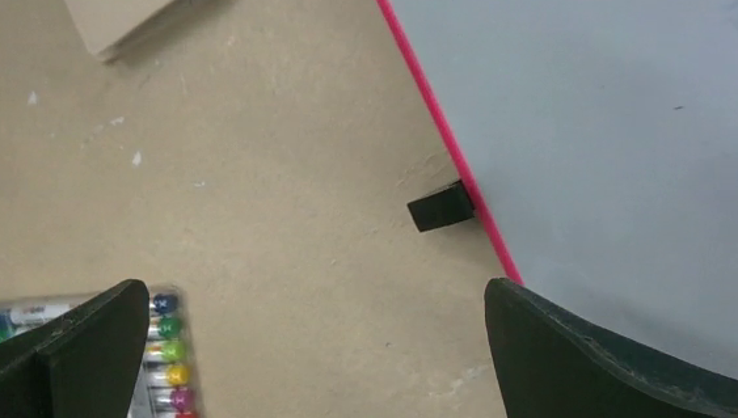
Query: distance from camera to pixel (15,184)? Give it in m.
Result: 0.294
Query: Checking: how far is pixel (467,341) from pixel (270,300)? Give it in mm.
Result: 91
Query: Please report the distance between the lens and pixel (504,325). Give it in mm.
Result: 138
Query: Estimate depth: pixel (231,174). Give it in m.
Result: 0.265
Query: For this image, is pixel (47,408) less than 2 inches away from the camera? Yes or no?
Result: no
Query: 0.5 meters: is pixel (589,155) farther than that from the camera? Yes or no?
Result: no
